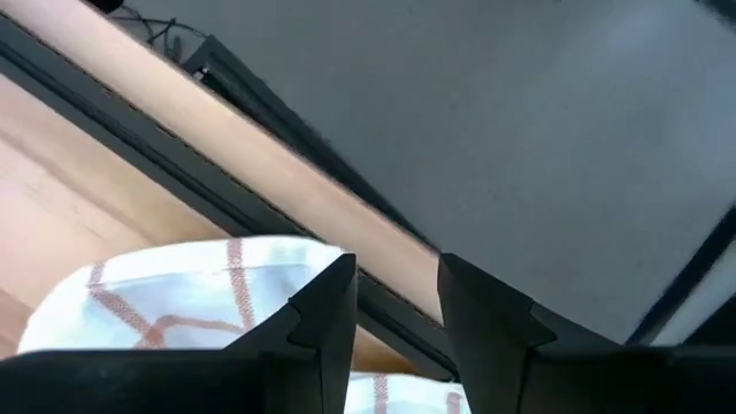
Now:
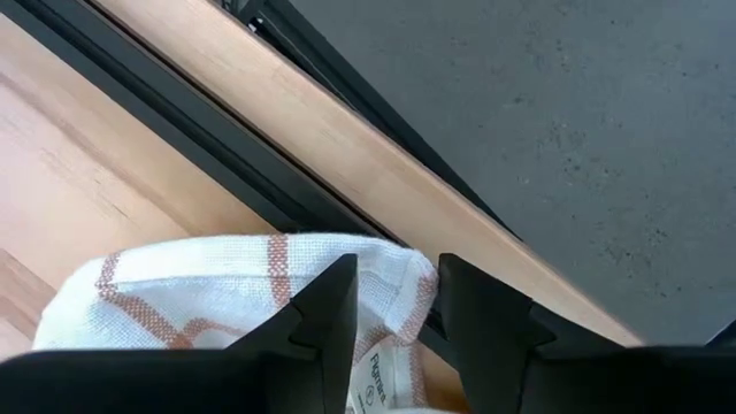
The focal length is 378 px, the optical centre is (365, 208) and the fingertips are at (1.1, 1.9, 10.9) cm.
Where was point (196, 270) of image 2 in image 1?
[172, 269]
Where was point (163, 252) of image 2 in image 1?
[145, 255]
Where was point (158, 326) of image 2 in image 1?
[134, 320]
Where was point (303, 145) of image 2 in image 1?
[251, 174]
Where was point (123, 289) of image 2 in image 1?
[110, 287]
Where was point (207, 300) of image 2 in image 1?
[178, 295]
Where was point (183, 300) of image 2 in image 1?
[157, 297]
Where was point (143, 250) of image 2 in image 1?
[127, 256]
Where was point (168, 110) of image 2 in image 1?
[145, 150]
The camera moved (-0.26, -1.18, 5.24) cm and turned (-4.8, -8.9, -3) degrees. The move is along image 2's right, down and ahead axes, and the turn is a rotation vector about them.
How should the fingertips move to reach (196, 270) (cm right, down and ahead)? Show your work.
In image 1: (172, 269)
Lens distortion: small
Corrected for the turn = (172, 269) rotated by (4.8, 8.9, 3) degrees = (241, 226)
Parallax in x = 241 - 196 = 45 px
Pixels from centre = 241 - 365 = -124 px
Depth = (focal length × move right - pixels from centre × move ahead) / parallax = (378 × (-0.26) - (-124) × 5.24) / 45 = (-98.28 - (-649.76)) / 45 = 551.48 / 45 = 12.3 cm
Right of the camera = (x - centre x) × depth / focal length = (196 - 365) × 12.3 / 378 = -5.5 cm
Down from the camera = (y - centre y) × depth / focal length = (270 - 208) × 12.3 / 378 = 2.0 cm
From the fingertips = (right, down, depth) - fingertips = (-5.5, 2.0, 12.3) - (1.1, 1.9, 10.9) = (-6.6, 0.1, 1.4) cm
Between the fingers? no
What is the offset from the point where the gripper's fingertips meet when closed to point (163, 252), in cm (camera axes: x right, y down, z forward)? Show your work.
In image 1: (145, 255)
Lens distortion: small
Corrected for the turn = (145, 255) rotated by (4.8, 8.9, 3) degrees = (217, 212)
Parallax in x = 217 - 163 = 54 px
Pixels from centre = 217 - 365 = -148 px
Depth = (focal length × move right - pixels from centre × move ahead) / parallax = (378 × (-0.26) - (-148) × 5.24) / 54 = (-98.28 - (-775.52)) / 54 = 677.24 / 54 = 12.5 cm
Right of the camera = (x - centre x) × depth / focal length = (163 - 365) × 12.5 / 378 = -6.7 cm
Down from the camera = (y - centre y) × depth / focal length = (252 - 208) × 12.5 / 378 = 1.5 cm
From the fingertips = (right, down, depth) - fingertips = (-6.7, 1.5, 12.5) - (1.1, 1.9, 10.9) = (-7.8, -0.4, 1.6) cm
Between the fingers? no
